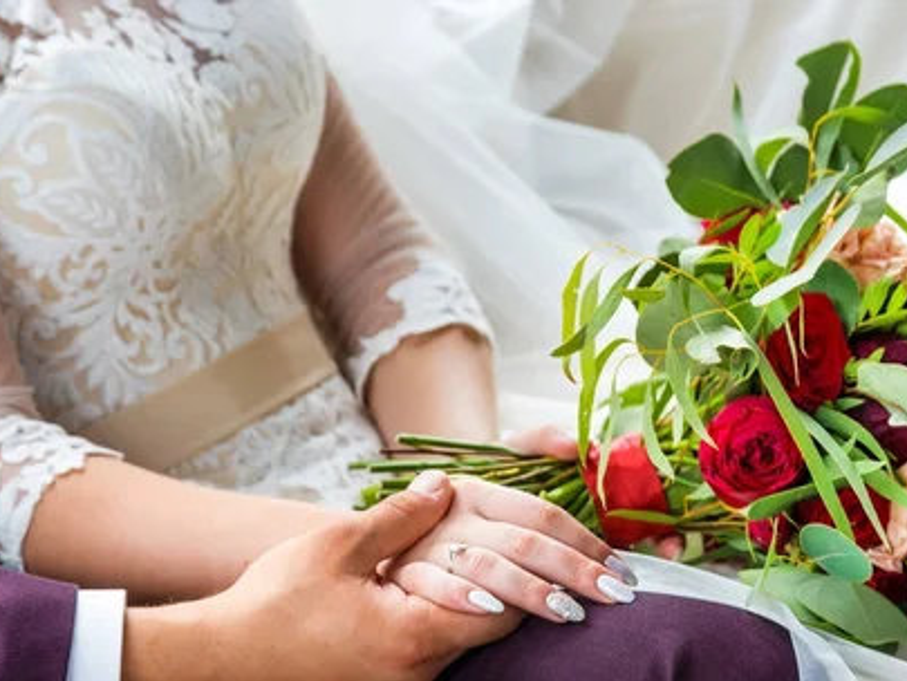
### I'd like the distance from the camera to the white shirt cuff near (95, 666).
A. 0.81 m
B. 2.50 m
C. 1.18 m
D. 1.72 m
C.

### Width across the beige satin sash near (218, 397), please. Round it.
0.04 m.

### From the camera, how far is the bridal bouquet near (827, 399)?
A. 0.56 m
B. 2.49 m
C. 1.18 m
C.

